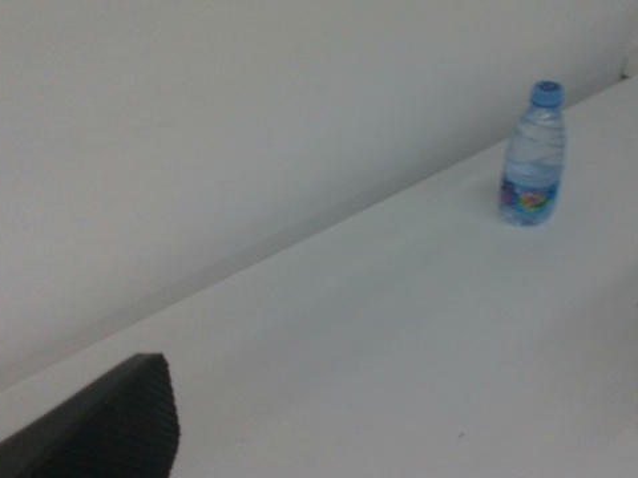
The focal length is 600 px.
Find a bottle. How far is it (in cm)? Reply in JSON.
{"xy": [533, 167], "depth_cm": 65.4}
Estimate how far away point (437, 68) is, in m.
0.77
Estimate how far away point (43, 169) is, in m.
0.53
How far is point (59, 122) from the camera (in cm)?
51.2
